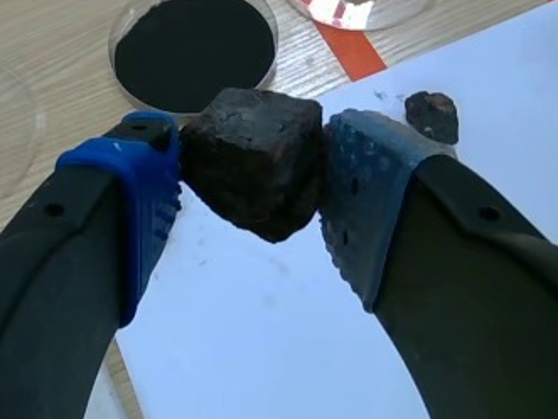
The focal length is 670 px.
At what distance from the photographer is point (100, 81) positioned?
33.3 cm

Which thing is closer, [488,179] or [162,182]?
[162,182]

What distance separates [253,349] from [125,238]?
172 millimetres

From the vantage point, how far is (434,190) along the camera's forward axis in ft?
0.378

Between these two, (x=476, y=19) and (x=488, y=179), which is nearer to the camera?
(x=488, y=179)

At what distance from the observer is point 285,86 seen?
0.336 meters

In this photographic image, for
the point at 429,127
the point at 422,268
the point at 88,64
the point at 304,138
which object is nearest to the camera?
the point at 422,268

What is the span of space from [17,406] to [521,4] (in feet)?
1.130

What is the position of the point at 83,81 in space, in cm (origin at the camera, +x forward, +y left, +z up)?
(33.4, 10.2, 6.7)

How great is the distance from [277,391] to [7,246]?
0.676 feet

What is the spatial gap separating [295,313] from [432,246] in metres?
0.184

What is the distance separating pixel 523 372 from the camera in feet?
0.314

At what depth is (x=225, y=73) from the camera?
334mm

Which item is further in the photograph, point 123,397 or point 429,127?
point 429,127

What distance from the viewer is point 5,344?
0.078 m

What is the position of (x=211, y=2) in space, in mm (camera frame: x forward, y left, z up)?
(351, 37, 113)

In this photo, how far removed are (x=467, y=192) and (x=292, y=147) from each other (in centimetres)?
4.3

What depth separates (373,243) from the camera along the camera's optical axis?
136 millimetres

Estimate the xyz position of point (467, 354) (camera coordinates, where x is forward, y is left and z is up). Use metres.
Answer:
(0.109, -0.029, -0.022)

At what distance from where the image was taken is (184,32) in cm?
34.3

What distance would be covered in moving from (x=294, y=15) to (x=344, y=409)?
0.651ft

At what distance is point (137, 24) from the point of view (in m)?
0.345

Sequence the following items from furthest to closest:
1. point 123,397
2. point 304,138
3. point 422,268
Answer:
point 123,397
point 304,138
point 422,268
